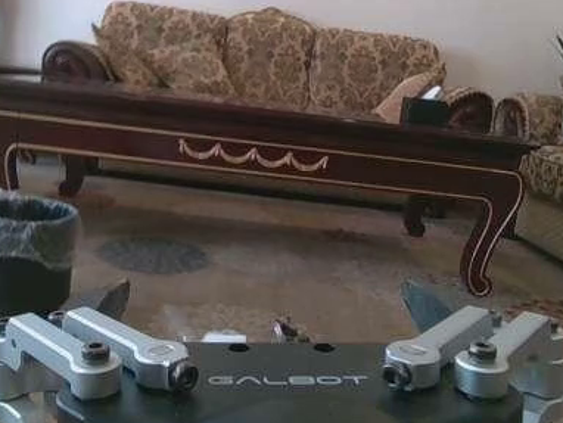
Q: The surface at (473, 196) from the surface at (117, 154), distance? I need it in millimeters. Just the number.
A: 1093
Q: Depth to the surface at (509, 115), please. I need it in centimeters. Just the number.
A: 276.5
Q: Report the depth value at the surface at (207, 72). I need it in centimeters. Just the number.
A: 317.9
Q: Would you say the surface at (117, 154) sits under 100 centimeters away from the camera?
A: No.
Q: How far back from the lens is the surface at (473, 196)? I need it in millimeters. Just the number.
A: 1824
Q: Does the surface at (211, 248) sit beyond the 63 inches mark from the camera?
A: Yes.
